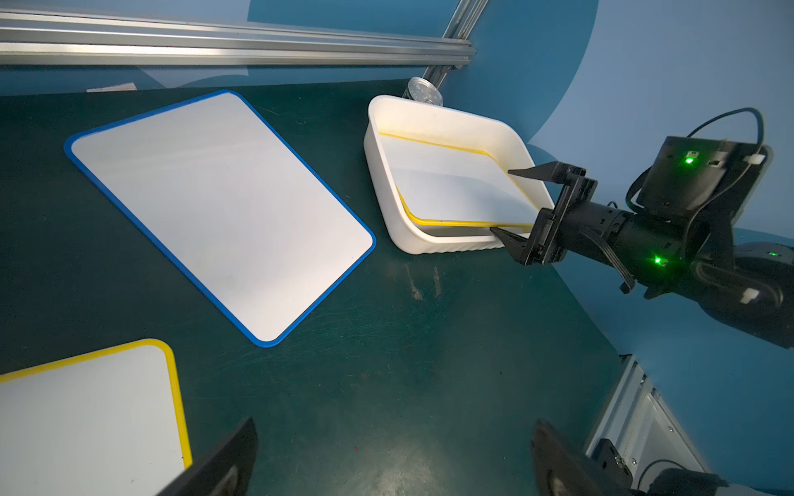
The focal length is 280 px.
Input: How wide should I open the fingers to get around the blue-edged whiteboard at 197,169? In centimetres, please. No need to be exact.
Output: 20 centimetres
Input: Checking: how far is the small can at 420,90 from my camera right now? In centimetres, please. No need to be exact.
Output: 49 centimetres
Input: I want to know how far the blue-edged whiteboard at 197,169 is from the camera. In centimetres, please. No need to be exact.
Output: 33 centimetres
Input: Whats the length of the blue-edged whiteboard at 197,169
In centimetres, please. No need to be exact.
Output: 29 centimetres
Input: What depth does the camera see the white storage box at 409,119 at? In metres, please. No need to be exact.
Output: 0.46 metres
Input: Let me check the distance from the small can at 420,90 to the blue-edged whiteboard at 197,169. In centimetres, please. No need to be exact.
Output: 37 centimetres
